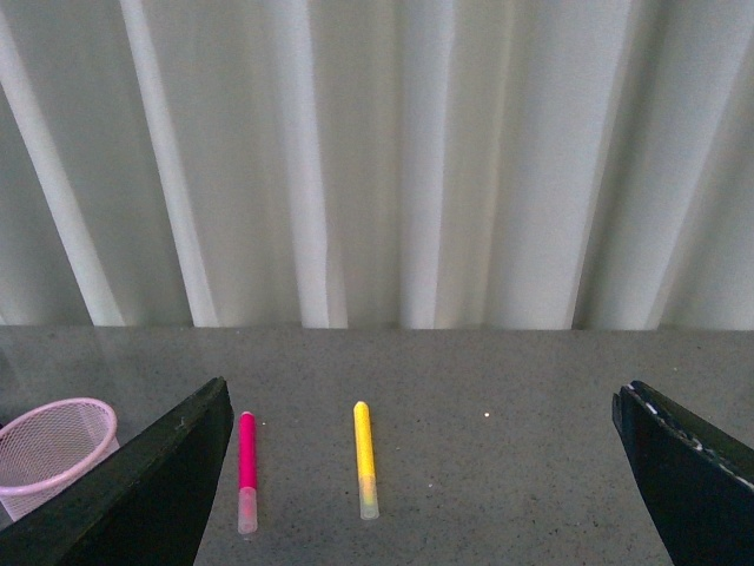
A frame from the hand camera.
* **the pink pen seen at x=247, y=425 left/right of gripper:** left
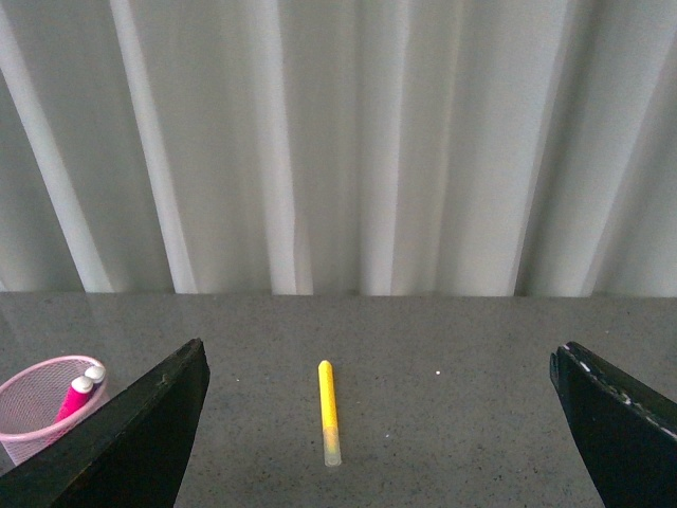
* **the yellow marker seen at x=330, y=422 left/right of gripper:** left
